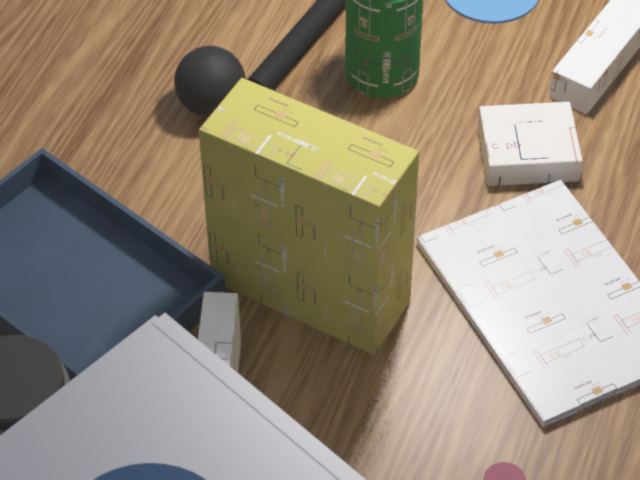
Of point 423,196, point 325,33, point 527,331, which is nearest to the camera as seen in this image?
point 527,331

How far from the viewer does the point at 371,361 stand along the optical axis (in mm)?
1498

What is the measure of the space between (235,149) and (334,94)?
1.035 feet

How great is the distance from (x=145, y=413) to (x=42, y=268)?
0.387 m

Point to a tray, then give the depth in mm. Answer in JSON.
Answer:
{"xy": [87, 265], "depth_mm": 1560}

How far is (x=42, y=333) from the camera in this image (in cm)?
151.4

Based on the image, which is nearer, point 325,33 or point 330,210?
point 330,210

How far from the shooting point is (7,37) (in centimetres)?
174.1

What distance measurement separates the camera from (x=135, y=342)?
48.79 inches

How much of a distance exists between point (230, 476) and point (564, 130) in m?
0.590

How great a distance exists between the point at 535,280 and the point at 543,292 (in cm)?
1.4

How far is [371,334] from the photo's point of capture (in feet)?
4.859

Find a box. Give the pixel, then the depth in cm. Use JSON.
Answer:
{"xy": [529, 143], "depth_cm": 161.3}

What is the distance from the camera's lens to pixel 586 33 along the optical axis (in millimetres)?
1690

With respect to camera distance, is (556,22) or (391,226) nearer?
(391,226)

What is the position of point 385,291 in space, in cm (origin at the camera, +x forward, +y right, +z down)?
(145.6, 5.3, 4.2)

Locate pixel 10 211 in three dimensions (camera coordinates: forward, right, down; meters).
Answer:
(1.598, -0.277, -0.026)

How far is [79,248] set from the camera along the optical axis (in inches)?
61.87

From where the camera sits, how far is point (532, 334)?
4.931 ft
